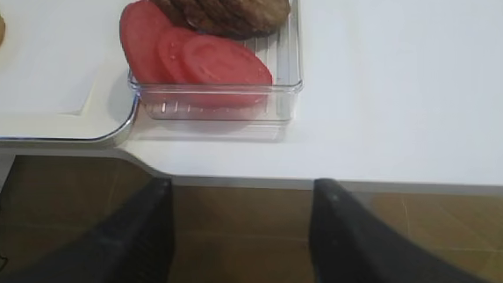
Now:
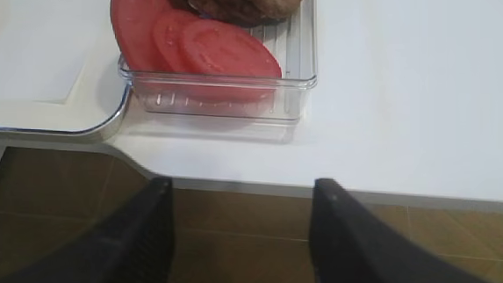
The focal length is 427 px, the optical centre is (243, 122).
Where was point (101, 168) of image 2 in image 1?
[106, 177]
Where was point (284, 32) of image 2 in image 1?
[274, 42]
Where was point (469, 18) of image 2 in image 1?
[440, 23]
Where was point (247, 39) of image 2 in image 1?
[241, 50]
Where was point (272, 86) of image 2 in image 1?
[265, 92]
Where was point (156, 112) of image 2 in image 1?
[162, 118]
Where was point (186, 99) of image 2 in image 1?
[188, 107]
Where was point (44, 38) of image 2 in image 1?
[58, 56]
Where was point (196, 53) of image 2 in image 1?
[195, 65]
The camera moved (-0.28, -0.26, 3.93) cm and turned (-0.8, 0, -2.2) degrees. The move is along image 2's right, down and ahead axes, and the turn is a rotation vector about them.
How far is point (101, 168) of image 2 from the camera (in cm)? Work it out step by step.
Match in image 1: (106, 177)
Lens distortion: small
Without the rotation = (106, 177) rotated by (0.8, 0, 2.2) degrees = (104, 166)
Parallax in x = 104 − 101 = 3 px, too small to triangulate
Depth by eye ≈ 121.0 cm
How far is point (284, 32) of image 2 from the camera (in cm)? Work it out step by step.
Match in image 1: (274, 42)
Lens distortion: small
Without the rotation = (274, 42) rotated by (0.8, 0, 2.2) degrees = (277, 37)
Parallax in x = 277 − 284 = -7 px, too small to triangulate
Depth by eye ≈ 37.0 cm
